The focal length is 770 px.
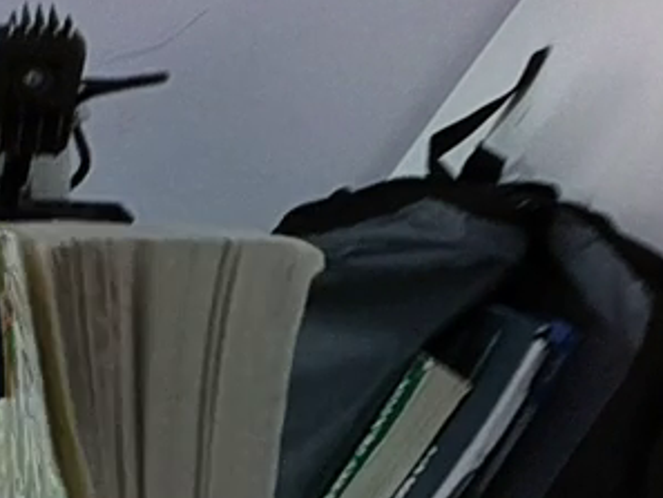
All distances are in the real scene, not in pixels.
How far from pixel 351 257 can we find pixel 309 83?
37.8 cm

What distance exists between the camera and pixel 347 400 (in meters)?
0.435

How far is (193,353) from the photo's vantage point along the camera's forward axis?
0.105 m

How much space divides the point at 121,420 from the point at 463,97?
740 mm

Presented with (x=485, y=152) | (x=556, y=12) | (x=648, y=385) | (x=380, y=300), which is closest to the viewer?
(x=648, y=385)

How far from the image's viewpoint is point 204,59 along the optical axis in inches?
29.29

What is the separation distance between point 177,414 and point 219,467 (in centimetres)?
1.0

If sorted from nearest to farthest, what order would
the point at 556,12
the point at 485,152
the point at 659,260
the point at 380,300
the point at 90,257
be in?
the point at 90,257, the point at 659,260, the point at 380,300, the point at 485,152, the point at 556,12

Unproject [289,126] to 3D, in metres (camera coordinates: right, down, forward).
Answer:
(-0.043, -0.127, 0.790)

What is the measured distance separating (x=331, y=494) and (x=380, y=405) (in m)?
0.057

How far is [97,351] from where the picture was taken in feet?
0.325

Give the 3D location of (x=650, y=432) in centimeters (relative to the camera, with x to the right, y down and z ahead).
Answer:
(14.7, 8.1, 32.5)

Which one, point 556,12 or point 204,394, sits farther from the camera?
point 556,12

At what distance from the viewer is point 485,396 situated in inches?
16.20

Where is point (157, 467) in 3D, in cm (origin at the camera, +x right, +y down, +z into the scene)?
(-2.5, 3.1, 10.4)

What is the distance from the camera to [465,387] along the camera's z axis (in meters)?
0.416

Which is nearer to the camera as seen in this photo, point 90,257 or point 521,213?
point 90,257

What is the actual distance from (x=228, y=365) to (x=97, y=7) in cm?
67.3

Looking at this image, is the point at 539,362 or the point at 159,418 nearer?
the point at 159,418

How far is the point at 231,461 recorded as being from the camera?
108 mm

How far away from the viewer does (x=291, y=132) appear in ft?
2.594

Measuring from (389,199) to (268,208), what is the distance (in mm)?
363

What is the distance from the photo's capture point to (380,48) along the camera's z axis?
2.650 ft
